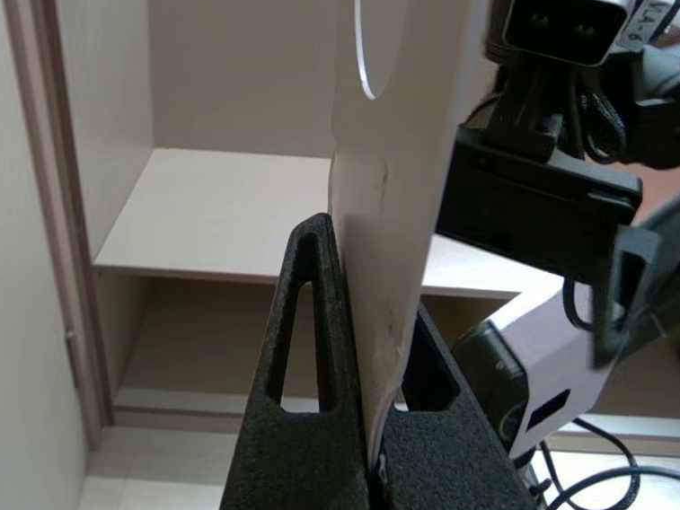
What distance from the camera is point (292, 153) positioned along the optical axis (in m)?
1.301

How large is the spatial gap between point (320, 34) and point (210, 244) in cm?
48.7

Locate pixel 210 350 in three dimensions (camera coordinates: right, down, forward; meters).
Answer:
(-0.272, 0.200, 1.197)

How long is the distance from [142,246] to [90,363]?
0.225 metres

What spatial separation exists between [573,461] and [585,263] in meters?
1.071

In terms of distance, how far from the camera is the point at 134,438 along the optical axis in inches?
42.26

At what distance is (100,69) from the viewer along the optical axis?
874mm

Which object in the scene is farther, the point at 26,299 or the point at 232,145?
the point at 232,145

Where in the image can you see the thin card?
(391, 197)

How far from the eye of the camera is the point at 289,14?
3.723 ft

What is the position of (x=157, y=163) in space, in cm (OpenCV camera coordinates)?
(-38.6, -19.2, 119.7)

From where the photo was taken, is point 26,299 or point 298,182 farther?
point 298,182

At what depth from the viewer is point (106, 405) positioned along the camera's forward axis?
105.7cm

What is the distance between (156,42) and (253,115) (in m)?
0.244

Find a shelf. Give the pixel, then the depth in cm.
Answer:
(213,215), 107.6 cm

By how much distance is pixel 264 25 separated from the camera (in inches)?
45.03

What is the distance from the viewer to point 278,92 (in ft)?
4.001

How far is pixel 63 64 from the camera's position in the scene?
731 millimetres
